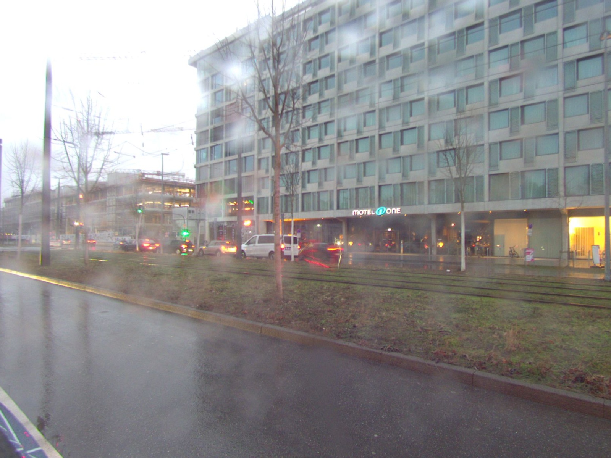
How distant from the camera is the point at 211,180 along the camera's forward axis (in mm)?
66677

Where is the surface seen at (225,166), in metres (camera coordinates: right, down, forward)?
(-13.47, -10.31, 64.31)

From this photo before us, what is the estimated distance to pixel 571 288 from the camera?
393 inches

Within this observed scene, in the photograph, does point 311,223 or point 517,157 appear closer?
point 517,157

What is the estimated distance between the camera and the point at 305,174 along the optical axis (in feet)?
74.2

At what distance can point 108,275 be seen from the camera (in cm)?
1353

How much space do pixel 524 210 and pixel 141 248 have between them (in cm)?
3537

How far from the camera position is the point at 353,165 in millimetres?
45046

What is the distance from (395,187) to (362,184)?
425 centimetres

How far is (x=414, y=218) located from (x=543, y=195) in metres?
12.8

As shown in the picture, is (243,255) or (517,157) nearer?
(243,255)

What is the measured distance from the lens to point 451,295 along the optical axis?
840 cm

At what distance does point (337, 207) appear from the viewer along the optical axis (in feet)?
152

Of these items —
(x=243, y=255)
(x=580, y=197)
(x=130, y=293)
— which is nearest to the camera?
(x=130, y=293)

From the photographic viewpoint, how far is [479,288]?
9.72 metres

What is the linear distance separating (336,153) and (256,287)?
3771cm

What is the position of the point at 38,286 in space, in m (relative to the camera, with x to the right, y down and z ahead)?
(-7.98, 1.68, 11.38)

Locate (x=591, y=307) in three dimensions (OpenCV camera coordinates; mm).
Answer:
(5232, 1392, 6985)

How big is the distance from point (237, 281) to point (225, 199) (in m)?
54.0

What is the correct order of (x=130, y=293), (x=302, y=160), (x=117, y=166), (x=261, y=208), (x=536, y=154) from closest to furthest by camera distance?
(x=130, y=293) → (x=117, y=166) → (x=536, y=154) → (x=302, y=160) → (x=261, y=208)

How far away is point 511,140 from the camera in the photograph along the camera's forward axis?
33853 mm

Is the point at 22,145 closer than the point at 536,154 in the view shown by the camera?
Yes

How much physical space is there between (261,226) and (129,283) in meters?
47.0
